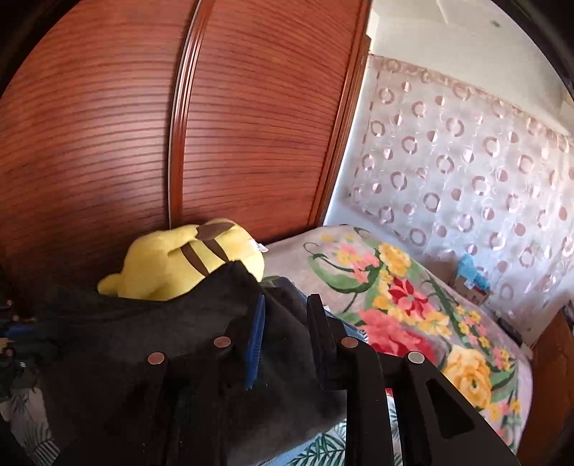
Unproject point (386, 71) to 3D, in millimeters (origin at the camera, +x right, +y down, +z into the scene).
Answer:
(849, -1465, 1343)

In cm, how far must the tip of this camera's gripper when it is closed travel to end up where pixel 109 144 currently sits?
60.4

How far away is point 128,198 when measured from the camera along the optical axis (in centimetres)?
53.1

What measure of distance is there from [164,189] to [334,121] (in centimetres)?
78.5

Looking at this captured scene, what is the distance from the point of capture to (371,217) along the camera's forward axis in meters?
1.861

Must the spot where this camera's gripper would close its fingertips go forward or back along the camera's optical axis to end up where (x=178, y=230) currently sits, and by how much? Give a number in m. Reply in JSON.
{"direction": "forward", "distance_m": 0.391}

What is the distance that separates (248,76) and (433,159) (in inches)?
56.60

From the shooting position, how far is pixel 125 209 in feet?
1.772

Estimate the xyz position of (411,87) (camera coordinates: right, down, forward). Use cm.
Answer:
(99.1, -124.7, 124.4)

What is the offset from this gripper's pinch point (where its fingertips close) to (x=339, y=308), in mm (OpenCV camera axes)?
(167, 151, 539)

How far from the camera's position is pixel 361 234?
1070 millimetres

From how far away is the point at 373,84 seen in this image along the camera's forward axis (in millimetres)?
1470

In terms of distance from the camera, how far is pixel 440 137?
122.9 centimetres

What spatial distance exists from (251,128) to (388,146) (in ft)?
4.442

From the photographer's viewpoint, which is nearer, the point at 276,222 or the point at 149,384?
the point at 149,384

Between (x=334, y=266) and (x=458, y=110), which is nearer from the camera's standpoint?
(x=334, y=266)

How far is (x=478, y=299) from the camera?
115.2 centimetres

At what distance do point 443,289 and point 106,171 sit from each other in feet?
4.573

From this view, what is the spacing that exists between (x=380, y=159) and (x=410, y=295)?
4.191ft

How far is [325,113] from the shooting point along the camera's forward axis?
0.863 meters

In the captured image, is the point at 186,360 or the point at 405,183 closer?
the point at 186,360

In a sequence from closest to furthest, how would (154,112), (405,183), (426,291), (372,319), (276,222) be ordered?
(154,112)
(372,319)
(426,291)
(276,222)
(405,183)

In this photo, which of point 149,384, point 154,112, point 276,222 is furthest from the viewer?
point 276,222

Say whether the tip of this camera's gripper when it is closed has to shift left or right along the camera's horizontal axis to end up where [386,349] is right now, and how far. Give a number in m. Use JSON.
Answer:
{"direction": "right", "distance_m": 0.304}

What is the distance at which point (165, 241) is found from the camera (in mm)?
460

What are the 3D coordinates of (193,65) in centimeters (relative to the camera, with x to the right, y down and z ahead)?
(-24.1, -48.3, 42.8)

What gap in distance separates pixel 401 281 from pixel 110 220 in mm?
1082
